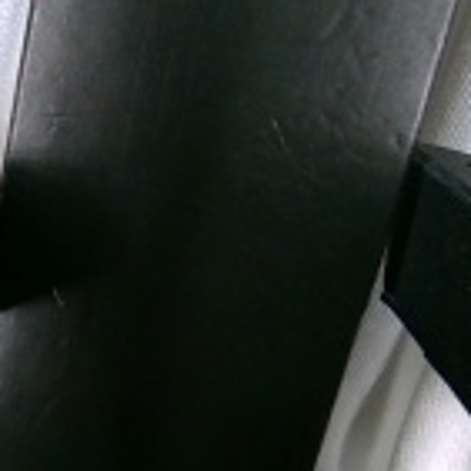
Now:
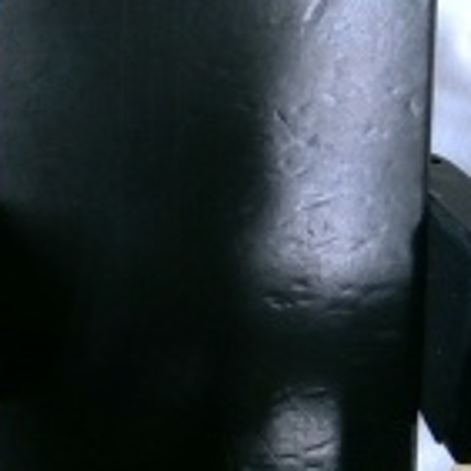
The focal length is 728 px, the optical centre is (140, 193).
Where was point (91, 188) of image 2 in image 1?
moved
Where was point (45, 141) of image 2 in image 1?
moved
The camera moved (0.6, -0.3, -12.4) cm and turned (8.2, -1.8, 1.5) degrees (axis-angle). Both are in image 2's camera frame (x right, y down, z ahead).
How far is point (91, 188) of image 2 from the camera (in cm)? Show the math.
Same point in image 1: it moved, so can't triangulate
Depth by eye ≈ 8.7 cm
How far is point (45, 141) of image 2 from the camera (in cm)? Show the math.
Same point in image 1: it moved, so can't triangulate
Depth by eye ≈ 8.7 cm
